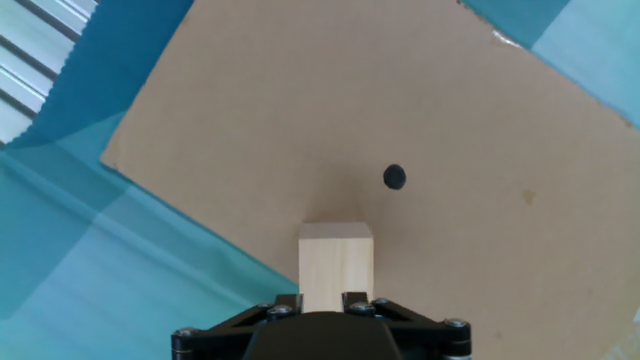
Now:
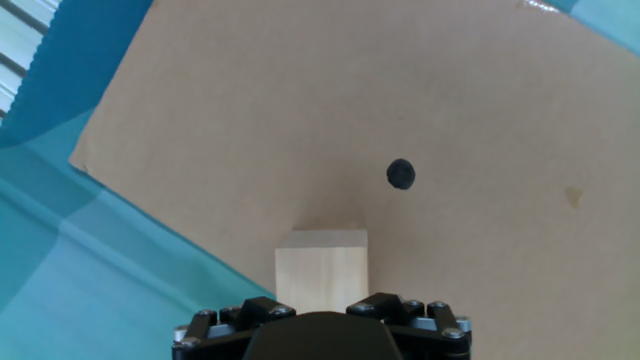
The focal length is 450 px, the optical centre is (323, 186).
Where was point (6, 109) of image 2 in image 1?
[36, 110]
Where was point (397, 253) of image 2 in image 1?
[389, 241]
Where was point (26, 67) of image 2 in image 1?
[57, 71]
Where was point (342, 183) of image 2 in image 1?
[346, 183]
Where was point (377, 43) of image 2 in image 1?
[379, 67]
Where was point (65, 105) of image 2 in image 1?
[96, 108]
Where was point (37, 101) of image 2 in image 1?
[68, 103]
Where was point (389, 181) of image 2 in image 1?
[385, 182]
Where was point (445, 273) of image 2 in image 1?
[427, 258]
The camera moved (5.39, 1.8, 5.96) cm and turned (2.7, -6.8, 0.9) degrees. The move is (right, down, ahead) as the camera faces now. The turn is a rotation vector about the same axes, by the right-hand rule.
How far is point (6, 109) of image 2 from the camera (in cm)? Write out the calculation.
Same point in image 1: (36, 110)
Lens distortion: small
Corrected for the turn = (36, 110) rotated by (-2.7, 6.8, -0.9) degrees = (107, 140)
Shift in x = 107 − 6 = 101 px
Pixels from centre = 107 − 323 = -216 px
Depth = (focal length × move right − pixels from centre × move ahead) / shift = (450 × 5.39 − (-216) × 5.96) / 101 = (2425.5 − (-1287.36)) / 101 = 3712.86 / 101 = 36.8 cm
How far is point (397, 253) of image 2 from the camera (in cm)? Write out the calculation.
Same point in image 1: (389, 241)
Lens distortion: small
Corrected for the turn = (389, 241) rotated by (-2.7, 6.8, -0.9) degrees = (447, 263)
Shift in x = 447 − 397 = 50 px
Pixels from centre = 447 − 323 = 124 px
Depth = (focal length × move right − pixels from centre × move ahead) / shift = (450 × 5.39 − 124 × 5.96) / 50 = (2425.5 − 739.04) / 50 = 1686.46 / 50 = 33.7 cm
